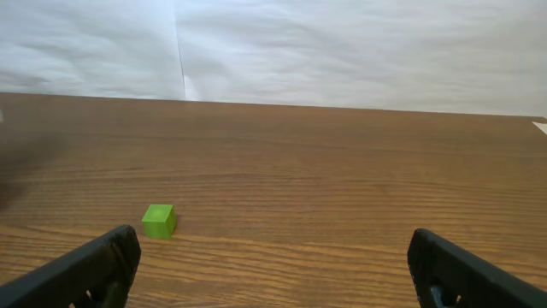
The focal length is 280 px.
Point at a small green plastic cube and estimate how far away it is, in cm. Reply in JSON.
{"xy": [160, 218], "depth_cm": 30.0}
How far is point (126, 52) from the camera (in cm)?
60.1
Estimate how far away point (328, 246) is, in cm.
30.7
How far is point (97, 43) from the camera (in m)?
0.59
